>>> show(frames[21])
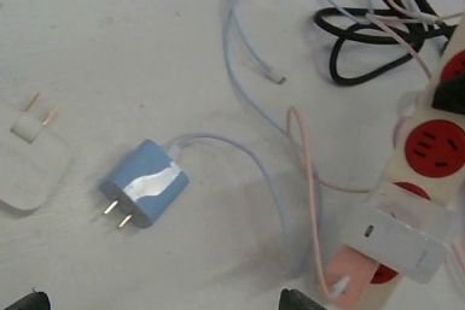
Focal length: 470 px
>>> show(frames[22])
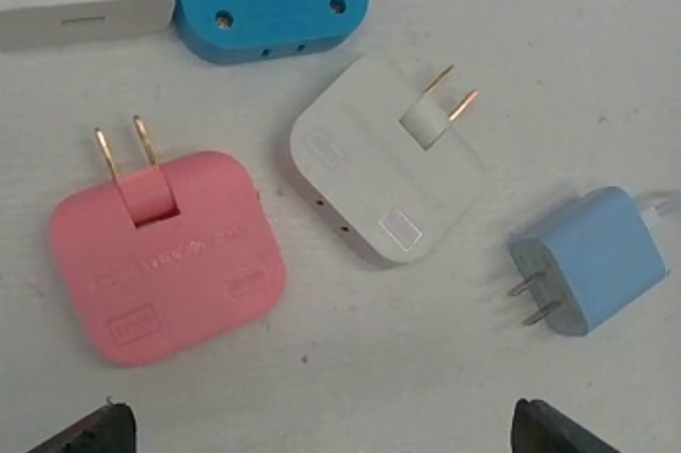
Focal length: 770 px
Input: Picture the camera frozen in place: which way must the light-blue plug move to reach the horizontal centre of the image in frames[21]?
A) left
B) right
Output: B) right
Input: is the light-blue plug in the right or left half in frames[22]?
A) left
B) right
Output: B) right
